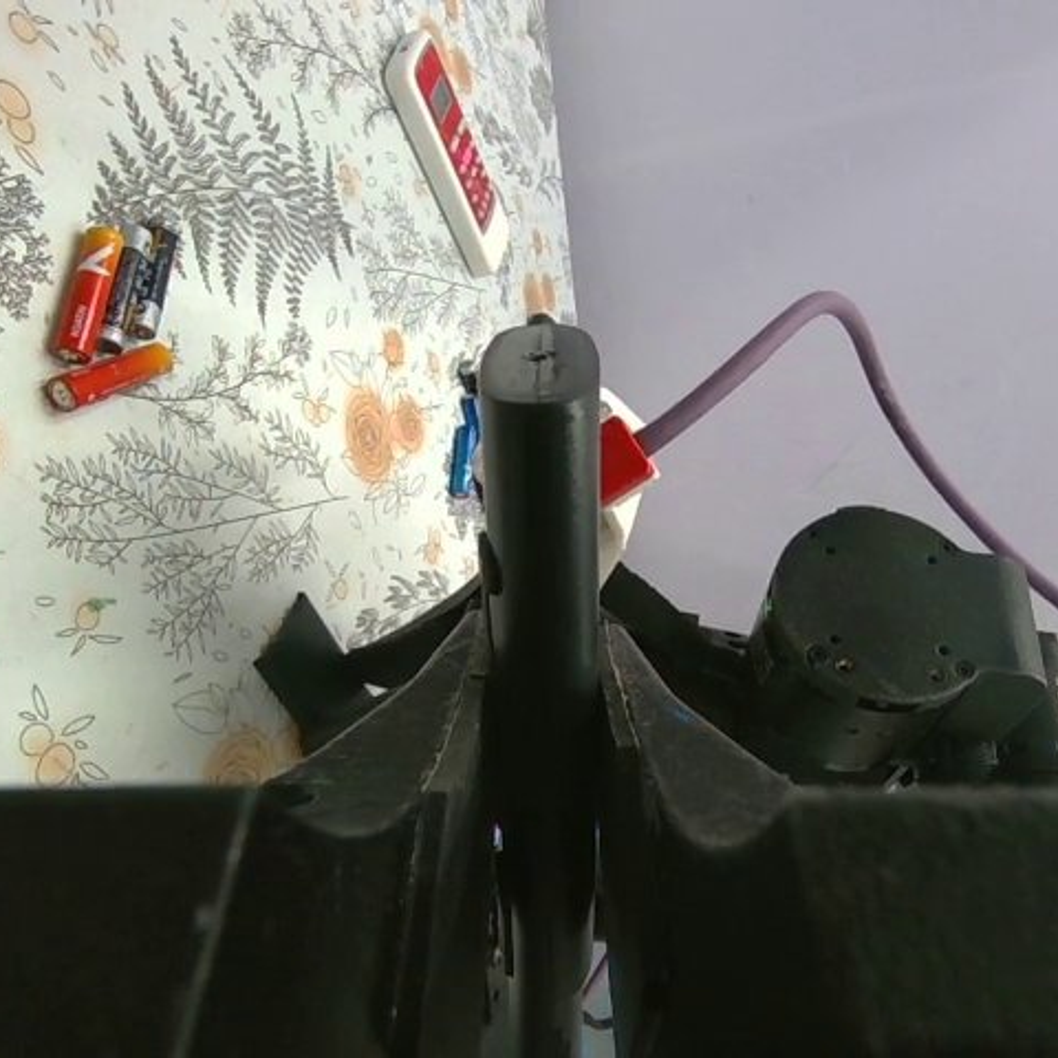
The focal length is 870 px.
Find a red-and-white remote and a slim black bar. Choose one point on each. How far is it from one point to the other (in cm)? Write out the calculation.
Red-and-white remote: at (419, 82), depth ≈ 45.1 cm
Slim black bar: at (541, 364), depth ≈ 9.3 cm
Gap in the image plane ≈ 23.1 cm
Depth gap = 45.1 - 9.3 = 35.8 cm
Distance = √(gap in the image plane² + depth gap²) = √(23.1² + 35.8²) = 42.6 cm
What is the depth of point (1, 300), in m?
0.230
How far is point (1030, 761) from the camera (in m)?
0.265
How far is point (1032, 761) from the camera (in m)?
0.265
